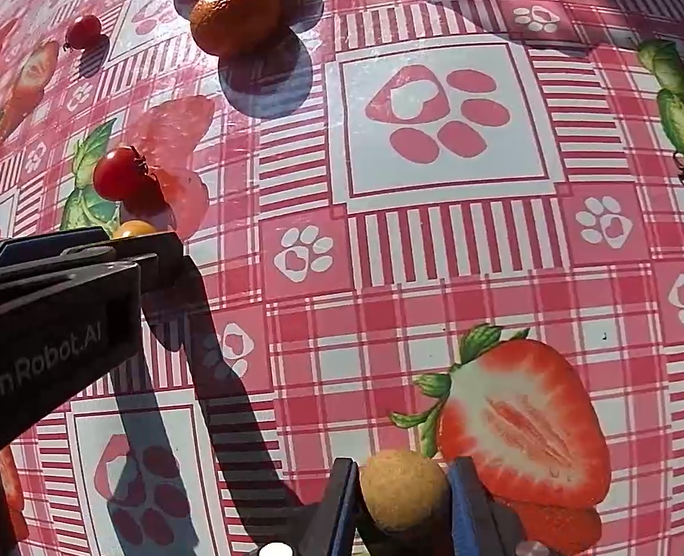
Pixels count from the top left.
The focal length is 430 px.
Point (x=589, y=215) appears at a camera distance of 12 centimetres.
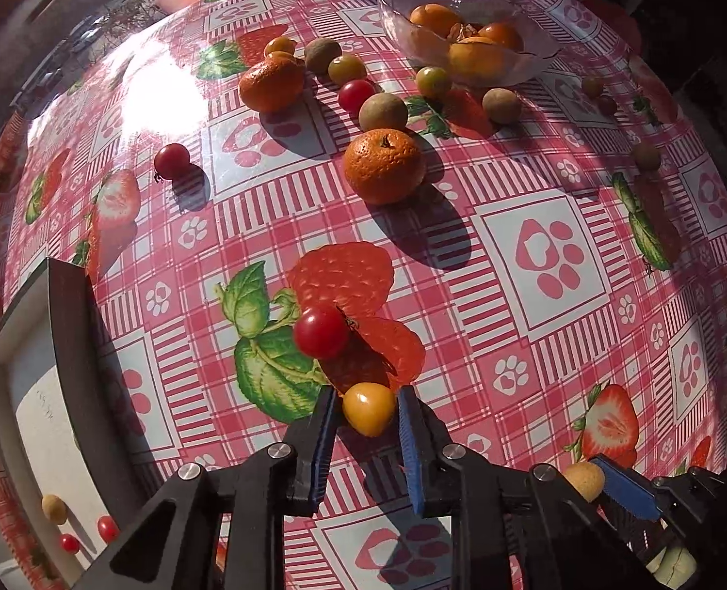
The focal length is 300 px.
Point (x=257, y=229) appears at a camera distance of 14 centimetres.
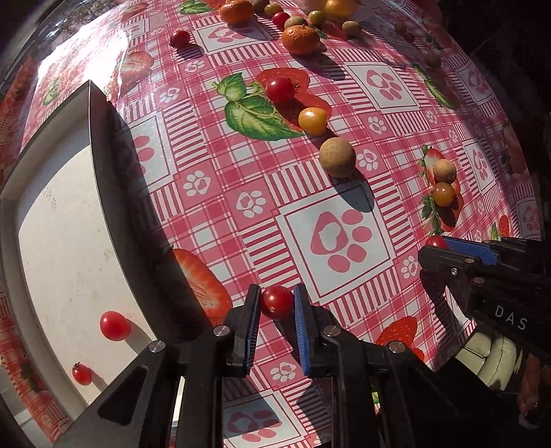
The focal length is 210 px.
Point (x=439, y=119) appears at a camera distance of 17 centimetres.
